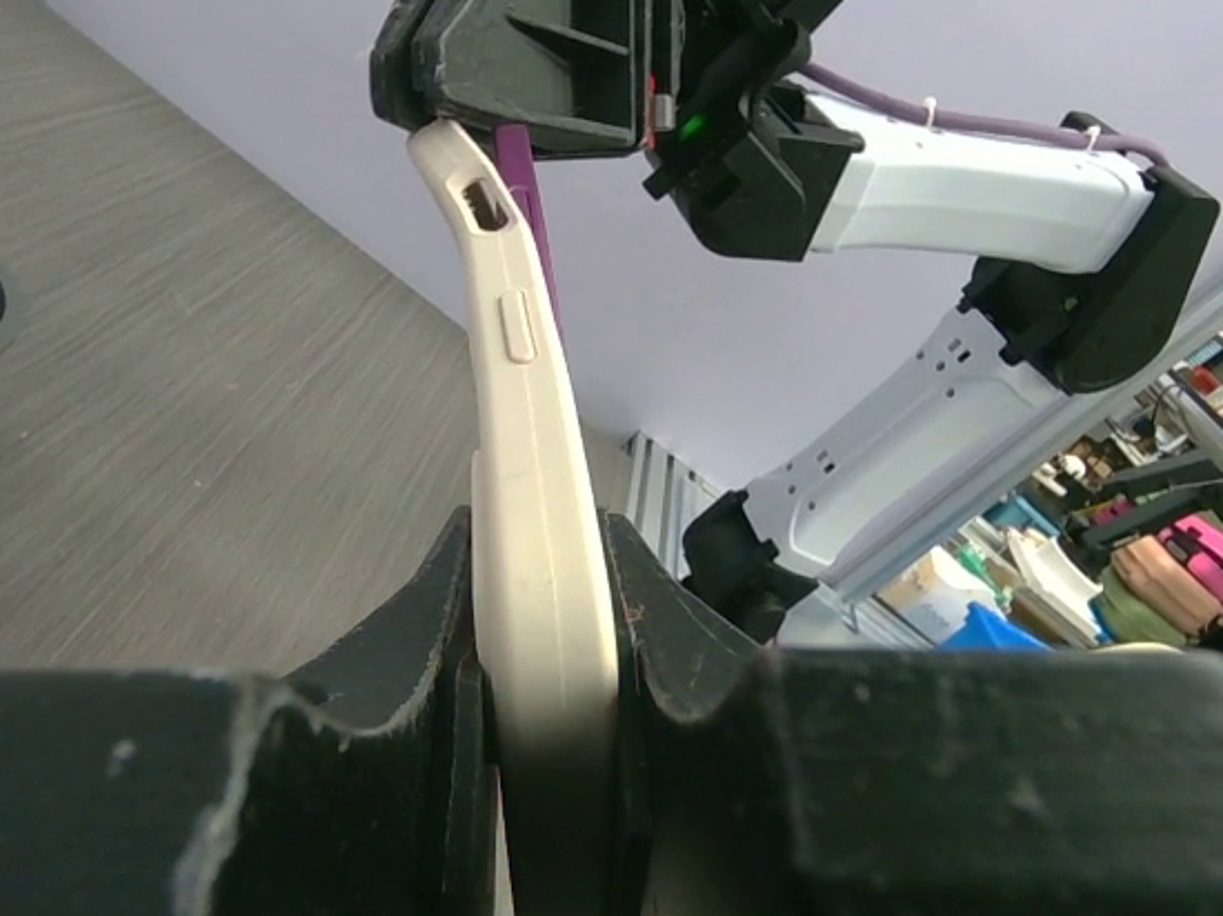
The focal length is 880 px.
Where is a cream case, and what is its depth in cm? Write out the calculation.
Position in the image: (528, 461)
Edges: (472, 538), (598, 521)
Apparent size = sqrt((598 - 472)^2 + (538 - 521)^2) = 127 px
True size: about 1.3 cm
Depth = focal length * true size / apparent size = 880 * 1.3 / 127 = 9.0 cm
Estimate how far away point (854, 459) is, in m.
0.545
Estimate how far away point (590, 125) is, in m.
0.214
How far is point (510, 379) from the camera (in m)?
0.109
